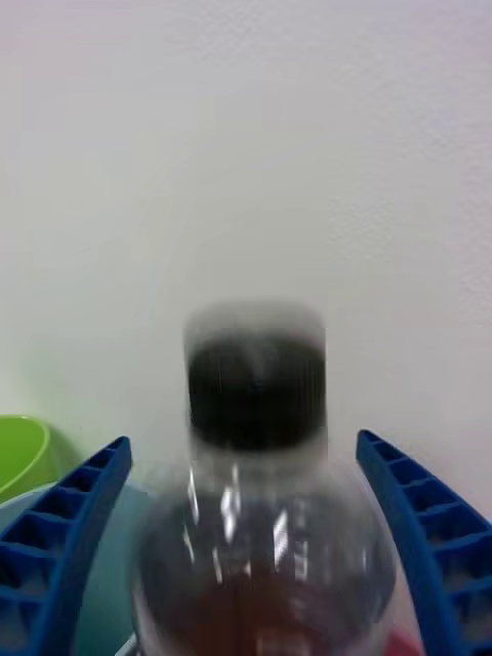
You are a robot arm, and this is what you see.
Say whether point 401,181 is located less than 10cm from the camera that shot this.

No

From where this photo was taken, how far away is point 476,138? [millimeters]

142mm

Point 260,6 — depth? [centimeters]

17.3cm

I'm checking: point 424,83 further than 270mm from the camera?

No

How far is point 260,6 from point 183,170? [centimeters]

8.2cm

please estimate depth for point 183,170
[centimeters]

22.2cm

